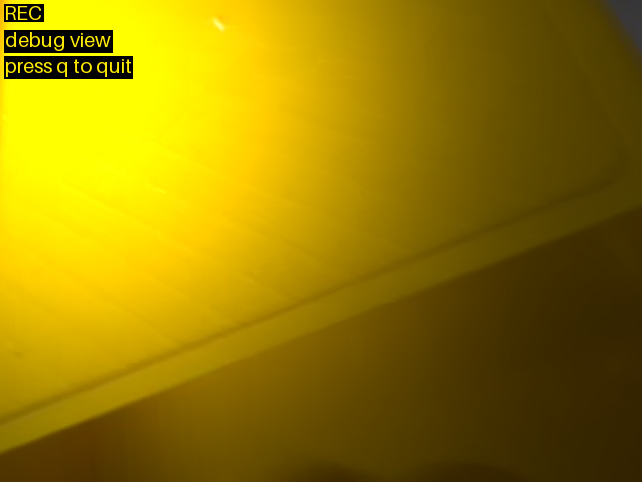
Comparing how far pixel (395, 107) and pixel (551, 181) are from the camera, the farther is pixel (395, 107).
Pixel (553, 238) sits 0.130 m from the camera.
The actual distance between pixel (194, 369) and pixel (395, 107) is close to 0.073 m.
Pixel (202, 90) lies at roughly 0.186 m from the camera.
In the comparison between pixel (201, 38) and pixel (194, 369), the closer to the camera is pixel (194, 369).
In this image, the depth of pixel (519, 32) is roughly 0.157 m.
